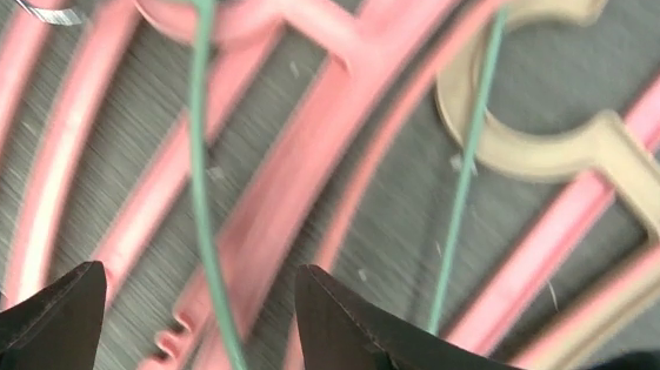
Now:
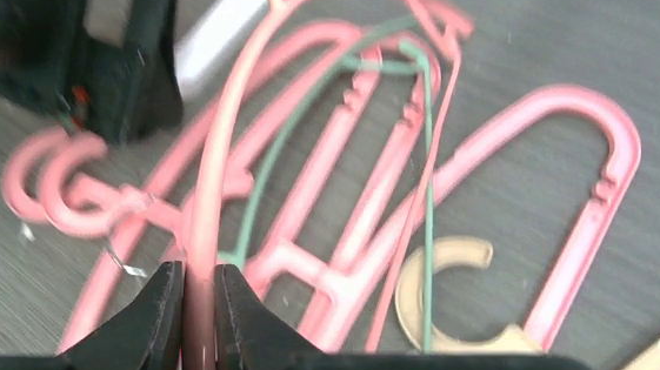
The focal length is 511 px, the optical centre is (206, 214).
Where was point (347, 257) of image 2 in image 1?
[384, 5]
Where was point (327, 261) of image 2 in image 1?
[353, 10]
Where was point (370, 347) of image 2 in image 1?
[392, 133]
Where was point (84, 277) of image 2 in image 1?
[8, 11]
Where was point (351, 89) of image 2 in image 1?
out of view
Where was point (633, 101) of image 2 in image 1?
out of view
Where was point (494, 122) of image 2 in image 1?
out of view
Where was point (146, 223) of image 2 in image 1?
out of view
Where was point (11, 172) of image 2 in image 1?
out of view
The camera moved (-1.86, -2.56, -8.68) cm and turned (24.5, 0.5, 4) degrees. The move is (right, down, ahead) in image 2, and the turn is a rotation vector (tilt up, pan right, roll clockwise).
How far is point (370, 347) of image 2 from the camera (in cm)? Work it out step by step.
Same point in image 1: (392, 133)
Lens distortion: small
Corrected for the turn = (392, 133) rotated by (-24.5, -0.5, -4) degrees = (392, 342)
Parallax in x = 392 - 370 = 22 px
Pixels from centre = 392 - 206 = 186 px
Depth = (focal length * move right - pixels from centre * move ahead) / parallax = (511 * (-1.86) - 186 * (-8.68)) / 22 = (-950.46 - (-1614.48)) / 22 = 664.02 / 22 = 30.2 cm
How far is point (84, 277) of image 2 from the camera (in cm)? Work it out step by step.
Same point in image 1: (8, 11)
Lens distortion: small
Corrected for the turn = (8, 11) rotated by (-24.5, -0.5, -4) degrees = (10, 252)
Parallax in x = 10 - 84 = -74 px
Pixels from centre = 10 - 206 = -196 px
Depth = (focal length * move right - pixels from centre * move ahead) / parallax = (511 * (-1.86) - (-196) * (-8.68)) / (-74) = (-950.46 - 1701.28) / (-74) = -2651.74 / (-74) = 35.8 cm
